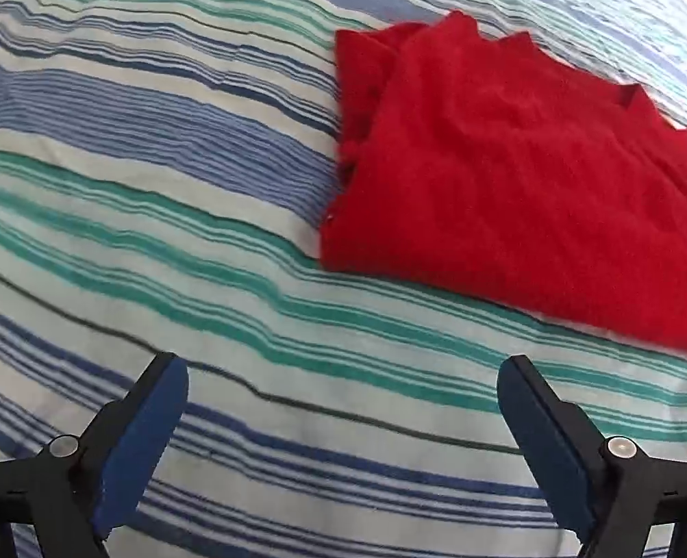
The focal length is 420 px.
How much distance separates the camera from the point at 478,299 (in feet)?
0.567

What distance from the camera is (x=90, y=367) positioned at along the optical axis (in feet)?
0.414

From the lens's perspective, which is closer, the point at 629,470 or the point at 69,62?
the point at 629,470

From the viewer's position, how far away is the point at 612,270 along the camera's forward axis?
18.5 cm

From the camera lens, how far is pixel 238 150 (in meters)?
0.186

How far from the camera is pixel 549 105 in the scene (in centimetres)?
25.4

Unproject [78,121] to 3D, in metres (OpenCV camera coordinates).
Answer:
(-0.138, -0.079, 0.176)

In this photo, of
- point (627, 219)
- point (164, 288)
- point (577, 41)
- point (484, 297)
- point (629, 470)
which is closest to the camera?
point (629, 470)

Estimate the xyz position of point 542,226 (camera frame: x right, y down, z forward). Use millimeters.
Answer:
(96, -24, 186)

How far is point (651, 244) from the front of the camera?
0.663 feet

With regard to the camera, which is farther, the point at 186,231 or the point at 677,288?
the point at 677,288

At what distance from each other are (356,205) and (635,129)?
276mm

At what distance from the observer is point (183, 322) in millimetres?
142

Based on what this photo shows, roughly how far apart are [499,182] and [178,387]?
16.2 cm

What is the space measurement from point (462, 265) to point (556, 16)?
0.391 meters

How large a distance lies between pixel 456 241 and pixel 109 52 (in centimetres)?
23.0

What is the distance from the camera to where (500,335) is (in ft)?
0.549

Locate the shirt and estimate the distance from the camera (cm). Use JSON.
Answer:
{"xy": [538, 194], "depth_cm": 19.4}
